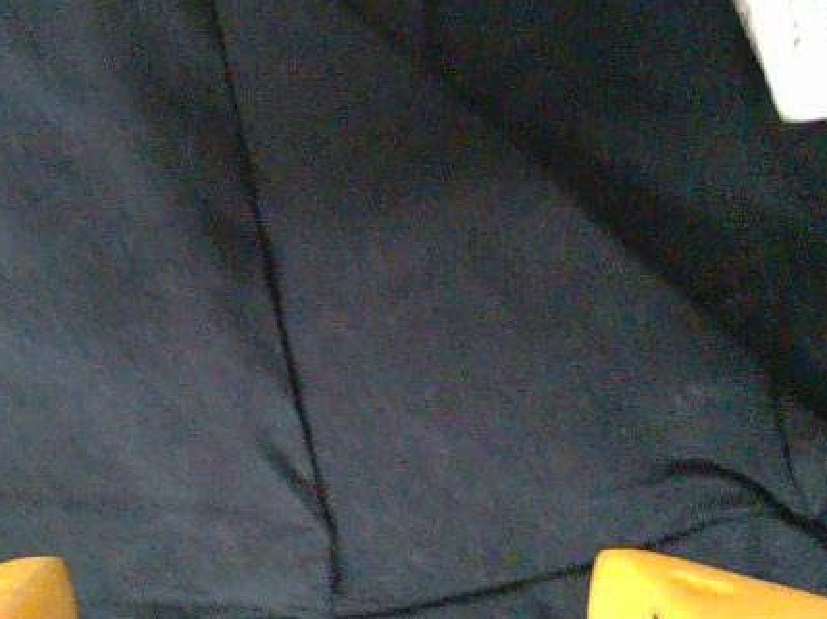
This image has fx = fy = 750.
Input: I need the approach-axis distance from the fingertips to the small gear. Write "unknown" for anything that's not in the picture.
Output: unknown
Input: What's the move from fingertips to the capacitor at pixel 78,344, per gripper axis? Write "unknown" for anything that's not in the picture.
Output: unknown
